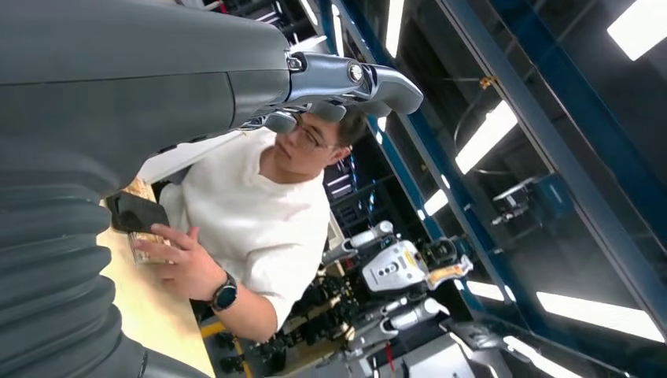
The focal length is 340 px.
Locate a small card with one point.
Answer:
[140,254]

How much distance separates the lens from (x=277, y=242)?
2.742 feet

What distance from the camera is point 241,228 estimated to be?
834mm

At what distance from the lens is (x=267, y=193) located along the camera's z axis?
2.814ft
